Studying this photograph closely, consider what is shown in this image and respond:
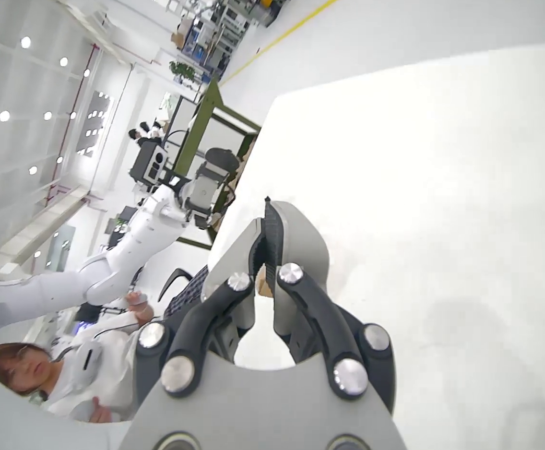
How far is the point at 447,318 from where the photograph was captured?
7.48 inches

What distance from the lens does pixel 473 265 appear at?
0.183m

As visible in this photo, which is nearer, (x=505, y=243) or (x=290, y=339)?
(x=290, y=339)

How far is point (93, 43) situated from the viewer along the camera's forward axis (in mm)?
4932

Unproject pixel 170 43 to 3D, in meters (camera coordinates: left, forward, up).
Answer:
(1.871, 3.905, 3.294)

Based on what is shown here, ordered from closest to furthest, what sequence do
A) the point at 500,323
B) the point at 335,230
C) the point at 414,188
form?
the point at 500,323
the point at 414,188
the point at 335,230

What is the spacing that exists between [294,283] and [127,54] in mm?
7038

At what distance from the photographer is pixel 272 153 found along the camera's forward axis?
1.962ft

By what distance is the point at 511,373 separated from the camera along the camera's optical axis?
0.145 m

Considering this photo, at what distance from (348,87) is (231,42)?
4464mm

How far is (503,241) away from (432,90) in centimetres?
19.1

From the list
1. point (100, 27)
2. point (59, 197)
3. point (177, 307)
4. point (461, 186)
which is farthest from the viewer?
point (59, 197)

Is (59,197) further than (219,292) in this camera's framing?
Yes

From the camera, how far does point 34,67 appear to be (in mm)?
3755

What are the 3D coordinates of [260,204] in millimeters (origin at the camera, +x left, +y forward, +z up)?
(33, 572, 50)

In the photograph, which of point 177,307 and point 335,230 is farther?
point 177,307

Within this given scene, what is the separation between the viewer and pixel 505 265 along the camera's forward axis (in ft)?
0.538

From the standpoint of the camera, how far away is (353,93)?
378 mm

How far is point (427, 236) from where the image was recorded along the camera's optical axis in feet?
0.729

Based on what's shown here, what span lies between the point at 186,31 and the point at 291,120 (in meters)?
4.584

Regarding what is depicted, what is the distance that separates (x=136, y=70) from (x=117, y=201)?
314.4 centimetres

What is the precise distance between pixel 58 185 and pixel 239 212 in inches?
281.88

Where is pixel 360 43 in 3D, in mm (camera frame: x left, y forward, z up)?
(-526, 1292, 1095)
